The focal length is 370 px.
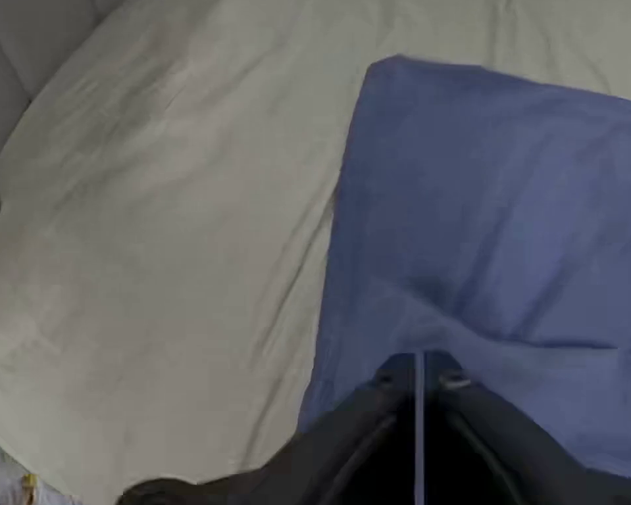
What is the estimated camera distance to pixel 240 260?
0.251 metres

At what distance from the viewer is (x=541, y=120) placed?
0.260m

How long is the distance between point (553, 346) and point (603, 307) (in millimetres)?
49

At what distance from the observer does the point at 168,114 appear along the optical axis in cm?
31.9

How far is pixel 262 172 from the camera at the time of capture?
0.912 feet

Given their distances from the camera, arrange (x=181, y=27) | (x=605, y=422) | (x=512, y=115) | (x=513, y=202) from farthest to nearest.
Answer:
(x=181, y=27), (x=512, y=115), (x=513, y=202), (x=605, y=422)

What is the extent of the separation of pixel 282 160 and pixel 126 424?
0.710ft

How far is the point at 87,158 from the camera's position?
311 mm

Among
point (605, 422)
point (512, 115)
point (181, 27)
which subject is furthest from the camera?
point (181, 27)

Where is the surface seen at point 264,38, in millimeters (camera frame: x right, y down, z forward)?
(-65, -219, 352)

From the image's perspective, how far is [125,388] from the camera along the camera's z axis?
0.734ft

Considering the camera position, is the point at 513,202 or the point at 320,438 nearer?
the point at 320,438

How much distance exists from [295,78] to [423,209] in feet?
0.575

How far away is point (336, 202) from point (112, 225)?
179 mm

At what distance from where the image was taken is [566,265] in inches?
8.32

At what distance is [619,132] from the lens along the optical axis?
0.246m

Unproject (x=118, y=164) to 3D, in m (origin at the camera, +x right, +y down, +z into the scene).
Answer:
(-0.177, -0.069, 0.301)

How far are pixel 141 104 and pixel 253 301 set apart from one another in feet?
0.773

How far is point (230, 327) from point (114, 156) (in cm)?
19.4

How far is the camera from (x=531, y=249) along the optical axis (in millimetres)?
220

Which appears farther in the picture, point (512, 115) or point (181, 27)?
point (181, 27)

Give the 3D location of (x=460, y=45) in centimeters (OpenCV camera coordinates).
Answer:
(14.0, -21.1, 31.9)

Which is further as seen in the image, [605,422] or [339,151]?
[339,151]
